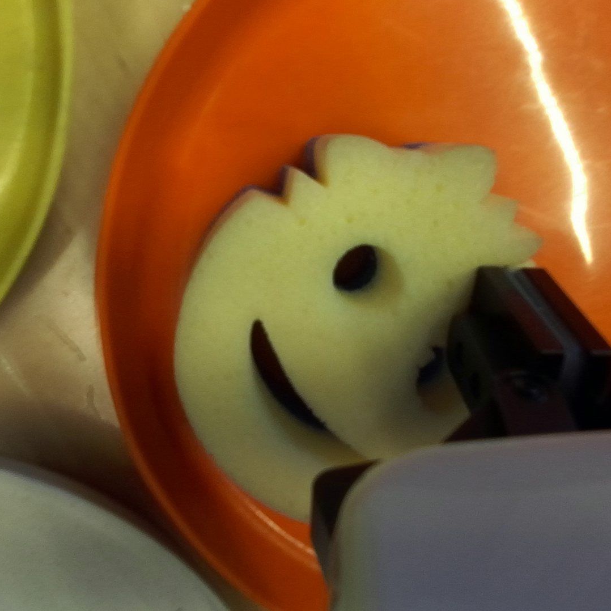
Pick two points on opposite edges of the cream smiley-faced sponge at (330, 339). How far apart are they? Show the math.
True size ≈ 10.0 cm
Opposite edges: (262, 501), (412, 146)
Apparent size = √((412 − 262)² + (501 − 146)²) = 385 px
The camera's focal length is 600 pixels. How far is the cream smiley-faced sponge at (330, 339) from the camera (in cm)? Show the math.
Depth = focal length × true size / apparent size = 600 × 10.0 / 385 = 15.6 cm
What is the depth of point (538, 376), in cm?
11.5
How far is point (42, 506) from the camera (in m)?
0.204
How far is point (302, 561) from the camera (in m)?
0.211
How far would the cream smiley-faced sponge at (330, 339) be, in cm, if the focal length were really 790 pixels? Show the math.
Depth = focal length × true size / apparent size = 790 × 10.0 / 385 = 20.5 cm
